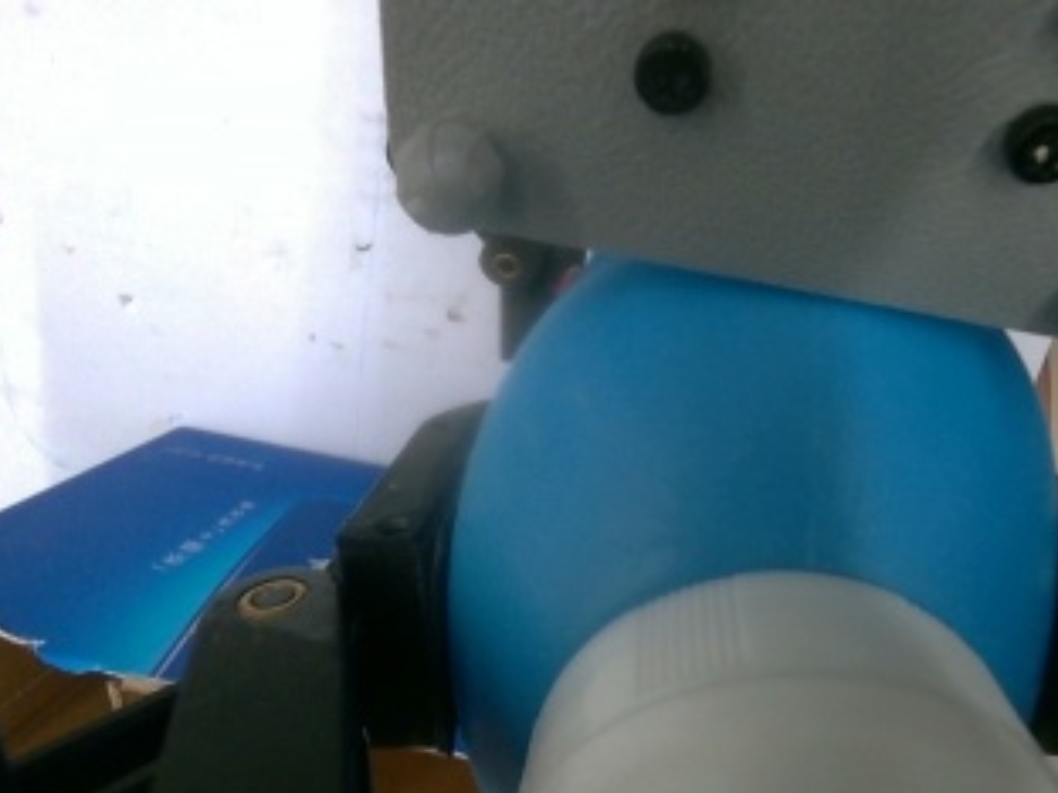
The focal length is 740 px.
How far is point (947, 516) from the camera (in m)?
0.07
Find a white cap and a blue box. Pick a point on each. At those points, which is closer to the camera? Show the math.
White cap: at (774, 713), depth ≈ 5.2 cm
Blue box: at (127, 550), depth ≈ 25.6 cm
Comparison: 5.2 < 25.6
Closer to the camera: white cap
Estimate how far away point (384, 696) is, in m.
0.08
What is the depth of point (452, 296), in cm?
33.1
